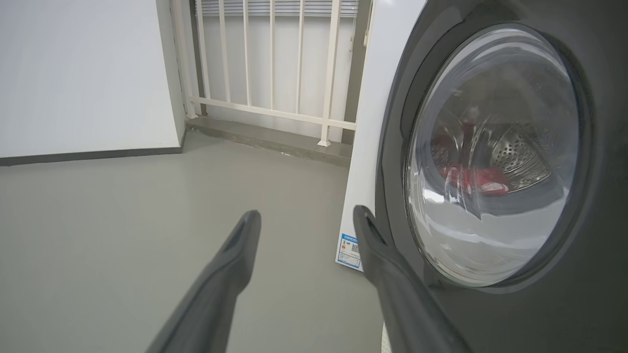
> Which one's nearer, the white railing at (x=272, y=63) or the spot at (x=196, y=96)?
the white railing at (x=272, y=63)
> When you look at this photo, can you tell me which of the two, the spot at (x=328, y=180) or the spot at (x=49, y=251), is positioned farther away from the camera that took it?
the spot at (x=328, y=180)
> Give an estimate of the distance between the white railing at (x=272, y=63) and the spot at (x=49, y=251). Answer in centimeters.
117.3 cm
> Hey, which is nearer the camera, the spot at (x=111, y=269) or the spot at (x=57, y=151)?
the spot at (x=111, y=269)
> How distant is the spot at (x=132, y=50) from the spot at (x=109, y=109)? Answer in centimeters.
32.2 cm
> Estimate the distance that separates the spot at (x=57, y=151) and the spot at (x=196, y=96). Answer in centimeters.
76.8 cm
